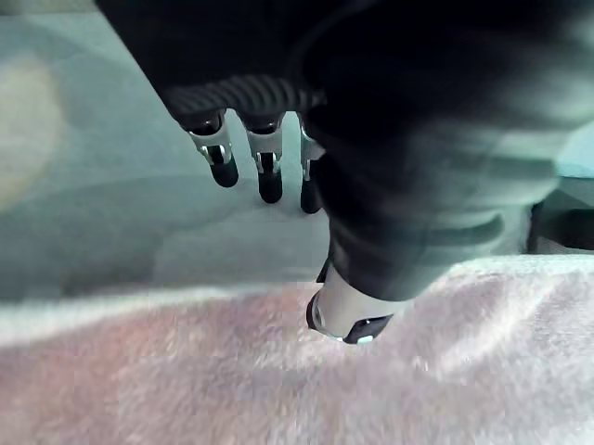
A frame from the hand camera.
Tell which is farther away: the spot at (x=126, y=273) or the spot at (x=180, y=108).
the spot at (x=126, y=273)
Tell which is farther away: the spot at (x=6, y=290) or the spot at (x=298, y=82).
the spot at (x=6, y=290)
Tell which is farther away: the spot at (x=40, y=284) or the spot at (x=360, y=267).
the spot at (x=40, y=284)
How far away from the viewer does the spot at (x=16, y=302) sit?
about 14.0 cm
